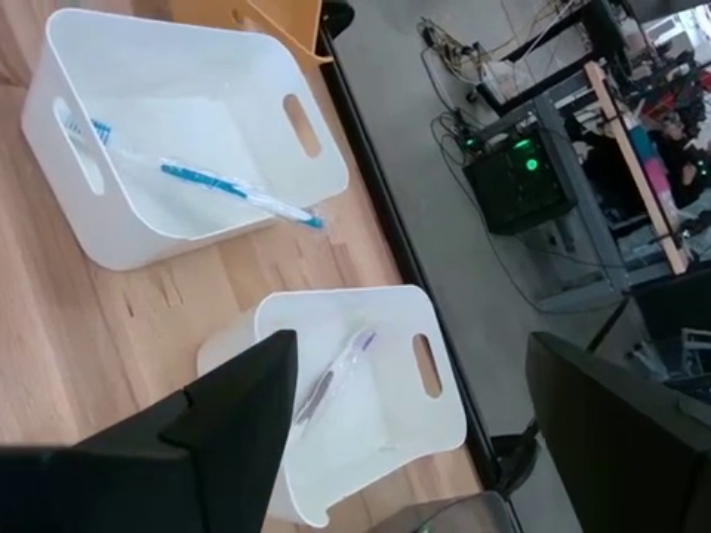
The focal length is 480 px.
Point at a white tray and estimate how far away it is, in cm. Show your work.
Position in the image: (175, 133)
Edge pixels: (40, 165), (297, 64)
Apparent size = sqrt((297 - 40)^2 + (165 - 64)^2) = 276 px
Actual size: about 20.7 cm
Depth = focal length * actual size / apparent size = 480 * 20.7 / 276 = 36.0 cm
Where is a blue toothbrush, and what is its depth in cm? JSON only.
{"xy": [212, 181], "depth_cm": 34.1}
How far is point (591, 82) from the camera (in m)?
2.847
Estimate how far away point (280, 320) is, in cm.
35.6
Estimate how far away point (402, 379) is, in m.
0.439
